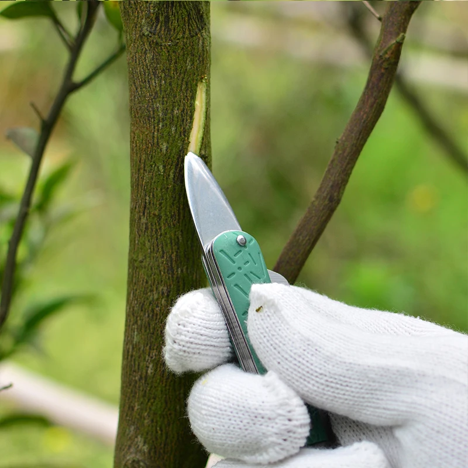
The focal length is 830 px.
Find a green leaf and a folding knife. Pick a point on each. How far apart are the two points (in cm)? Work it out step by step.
Green leaf: at (42, 315), depth ≈ 39.8 cm
Folding knife: at (234, 269), depth ≈ 23.0 cm
Offset in the image plane ≈ 9.7 cm
Depth offset = 39.8 − 23.0 = 16.8 cm
Straight-line distance = √(offset in the image plane² + depth offset²) = √(9.7² + 16.8²) = 19.4 cm
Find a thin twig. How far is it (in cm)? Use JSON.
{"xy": [99, 68], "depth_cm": 30.0}
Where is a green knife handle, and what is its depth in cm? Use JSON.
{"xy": [238, 285], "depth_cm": 23.0}
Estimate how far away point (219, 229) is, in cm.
23.6
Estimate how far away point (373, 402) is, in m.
0.216
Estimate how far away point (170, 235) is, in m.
0.245
